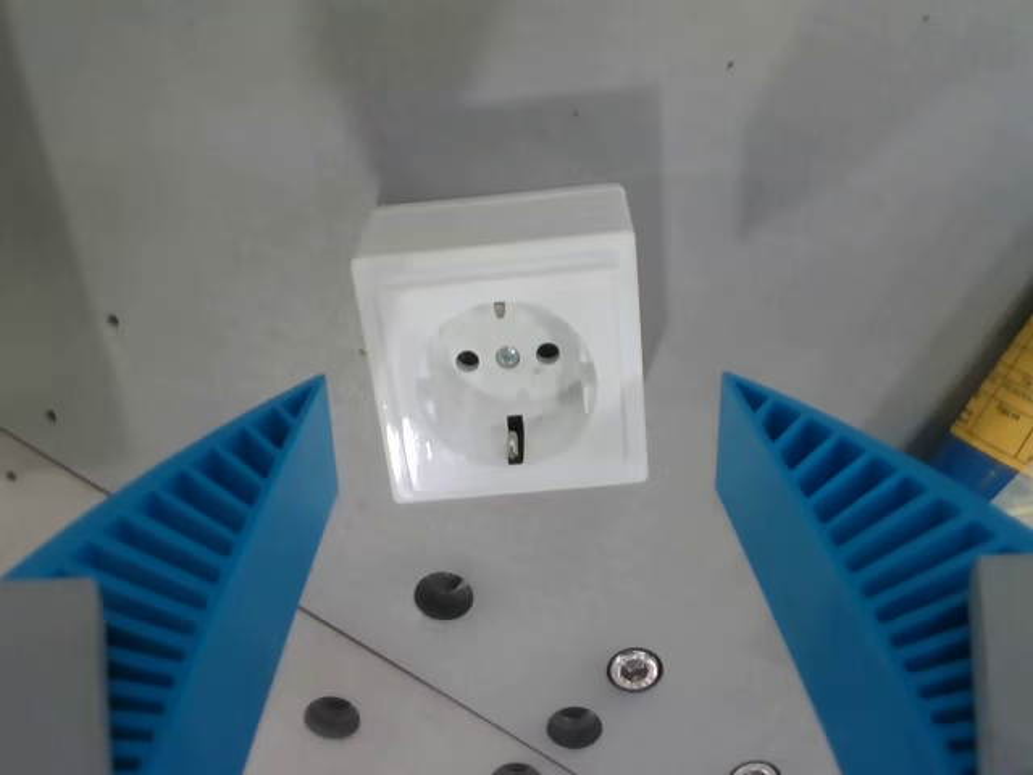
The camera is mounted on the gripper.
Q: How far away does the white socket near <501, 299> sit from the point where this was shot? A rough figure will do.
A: 21 centimeters.
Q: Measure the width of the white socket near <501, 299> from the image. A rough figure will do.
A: 6 centimeters.
